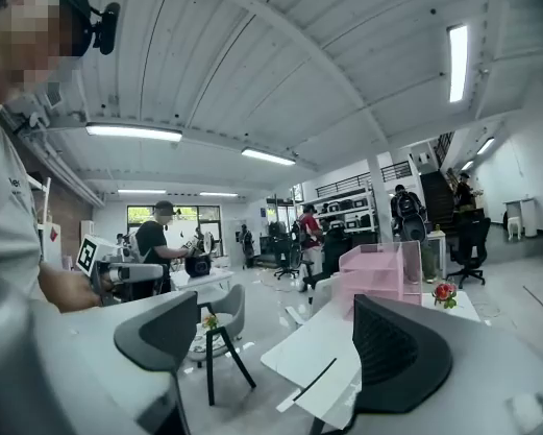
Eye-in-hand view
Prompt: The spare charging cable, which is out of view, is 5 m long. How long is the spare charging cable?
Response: The spare charging cable is 5 m long.

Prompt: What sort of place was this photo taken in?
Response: An indoor workshop or lab

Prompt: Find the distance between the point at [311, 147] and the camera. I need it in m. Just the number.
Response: 3.30

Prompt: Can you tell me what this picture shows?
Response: A wide-angle view of a bright, busy workshop where several people are standing among desks, chairs and equipment, with dark gripper jaws in the foreground.

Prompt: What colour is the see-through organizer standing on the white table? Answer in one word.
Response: Pink

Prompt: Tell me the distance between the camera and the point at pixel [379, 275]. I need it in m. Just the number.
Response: 0.49

